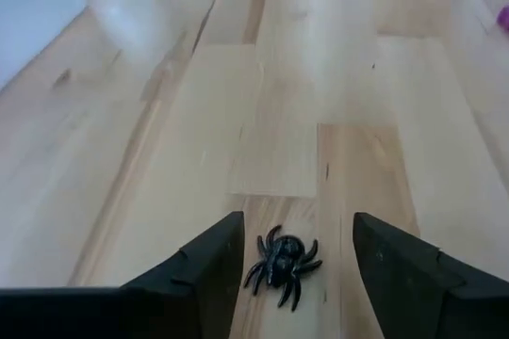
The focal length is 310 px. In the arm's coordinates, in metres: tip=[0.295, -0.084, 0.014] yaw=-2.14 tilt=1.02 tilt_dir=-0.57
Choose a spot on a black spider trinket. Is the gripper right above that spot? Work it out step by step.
Black spider trinket: at (284, 264)
Going straight down, the gripper lands at: (297, 249)
Error right in the image ≈ -0.005 m
Error up in the image ≈ -0.007 m
Image right, in the arm's axes = (cos(yaw), sin(yaw)) = (cos(-2.14), sin(-2.14)) = (-0.539, -0.842)
Image up, in the arm's axes = (-sin(yaw), cos(yaw)) = (0.842, -0.539)
Move = error right × image right + error up × image up = -0.005 × (-0.539, -0.842) + (-0.007) × (0.842, -0.539) = (-0.003, 0.008) m
Target = tip + move = (0.295, -0.084) + (-0.003, 0.008) = (0.292, -0.076) m
Length of the move = √((-0.003)² + 0.008²) = 0.009 m
Lined up (within 0.02 m)? 0.009 < 0.02, so yes
